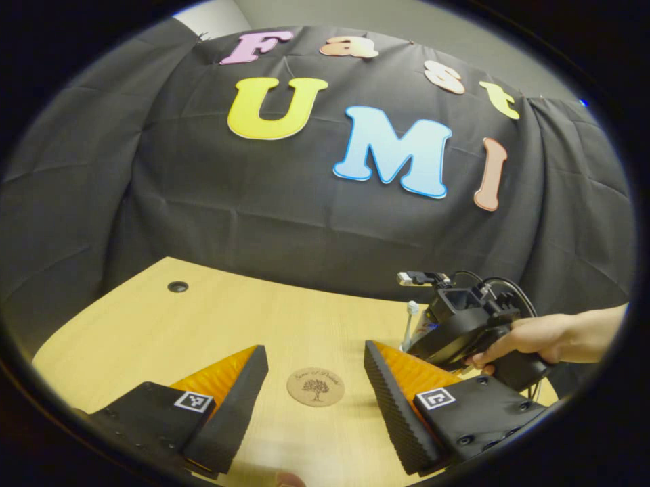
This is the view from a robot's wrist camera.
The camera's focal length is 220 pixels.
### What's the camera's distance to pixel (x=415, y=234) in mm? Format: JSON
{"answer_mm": 793}

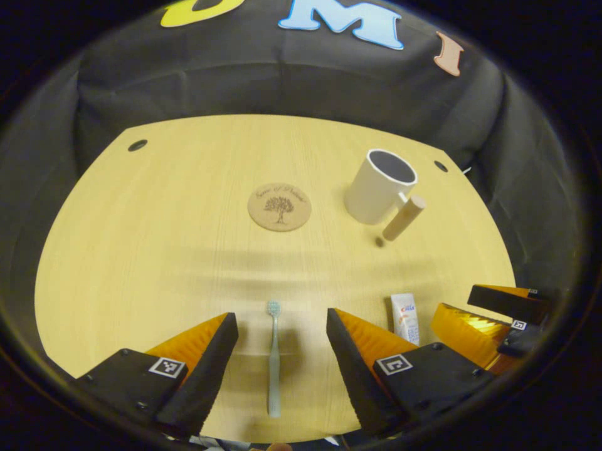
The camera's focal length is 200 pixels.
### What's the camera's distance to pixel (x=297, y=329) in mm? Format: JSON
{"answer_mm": 195}

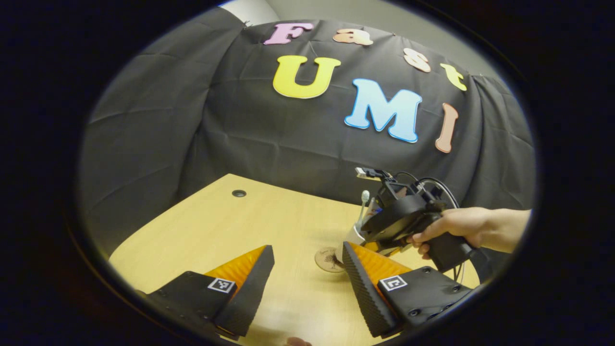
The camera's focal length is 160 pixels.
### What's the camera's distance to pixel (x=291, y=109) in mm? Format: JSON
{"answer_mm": 761}

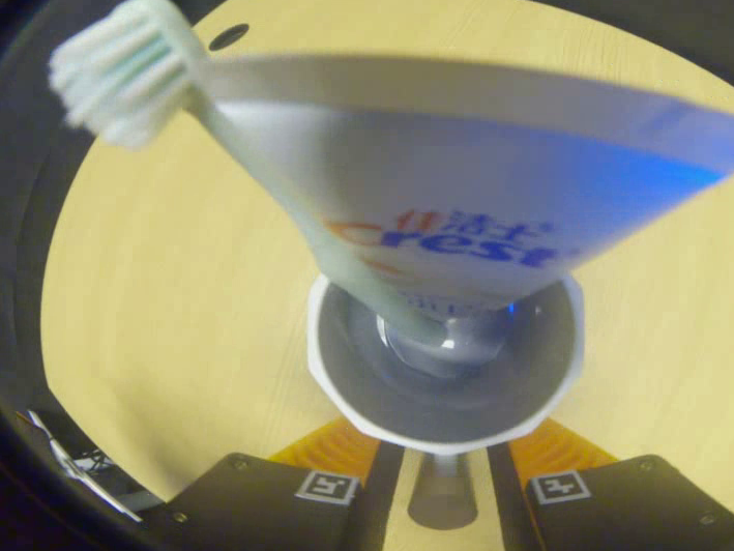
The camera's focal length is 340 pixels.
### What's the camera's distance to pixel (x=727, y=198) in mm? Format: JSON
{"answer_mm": 136}

